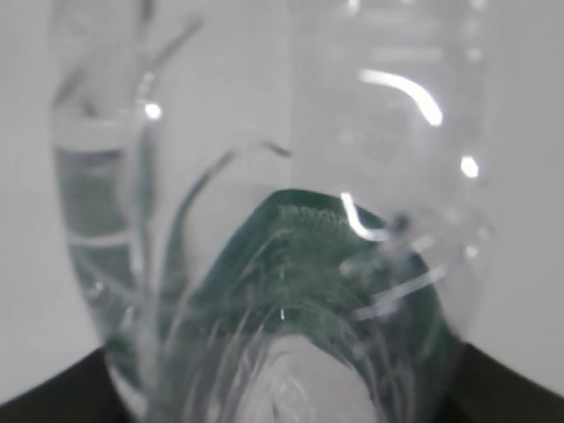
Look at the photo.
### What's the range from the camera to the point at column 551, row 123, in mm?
Roughly 328 millimeters

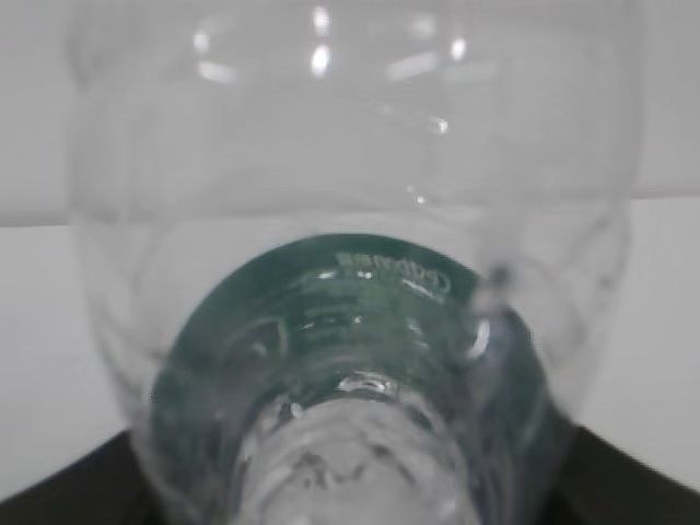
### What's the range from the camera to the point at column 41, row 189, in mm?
Roughly 545 millimeters

